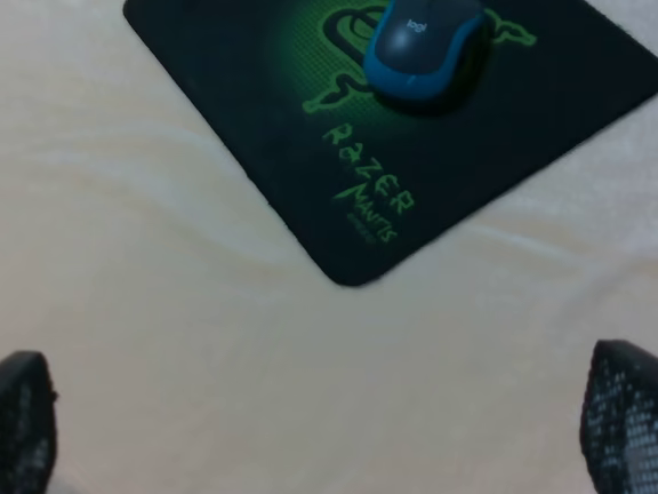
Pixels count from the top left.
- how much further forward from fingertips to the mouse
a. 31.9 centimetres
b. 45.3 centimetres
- a
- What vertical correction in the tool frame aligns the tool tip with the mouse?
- 1.5 centimetres up.
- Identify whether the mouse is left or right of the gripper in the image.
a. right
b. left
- a
